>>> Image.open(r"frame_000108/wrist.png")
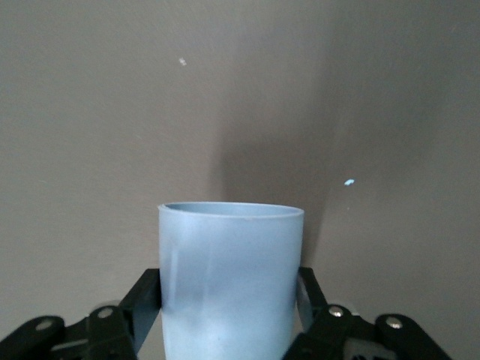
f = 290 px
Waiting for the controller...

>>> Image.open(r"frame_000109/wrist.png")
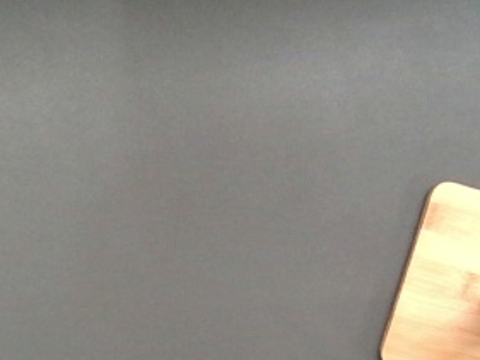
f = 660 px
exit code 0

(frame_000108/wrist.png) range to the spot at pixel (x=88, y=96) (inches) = 9
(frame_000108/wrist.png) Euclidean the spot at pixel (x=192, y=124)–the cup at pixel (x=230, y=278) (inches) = 5
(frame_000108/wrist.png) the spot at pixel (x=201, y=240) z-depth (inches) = 5
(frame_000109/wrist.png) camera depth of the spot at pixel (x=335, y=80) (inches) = 22
